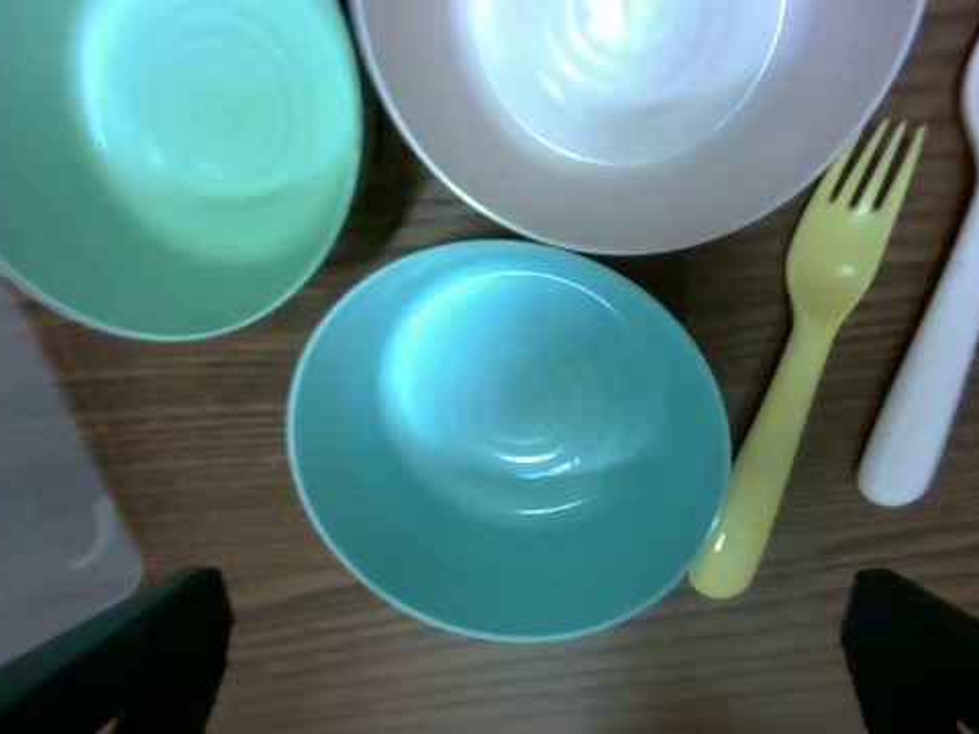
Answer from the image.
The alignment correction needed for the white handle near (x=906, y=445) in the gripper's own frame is 11.8 cm to the right and 3.7 cm down.
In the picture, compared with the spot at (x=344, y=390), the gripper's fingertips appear lower.
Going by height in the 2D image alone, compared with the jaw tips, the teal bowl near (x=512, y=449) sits higher.
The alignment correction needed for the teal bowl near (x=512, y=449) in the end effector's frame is 0.5 cm to the left and 5.0 cm down.
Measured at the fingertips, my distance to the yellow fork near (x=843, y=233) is 14.8 cm.
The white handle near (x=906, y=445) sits 16.2 cm from the gripper's fingertips.
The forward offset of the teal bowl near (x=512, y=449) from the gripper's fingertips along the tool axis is 12.3 cm.
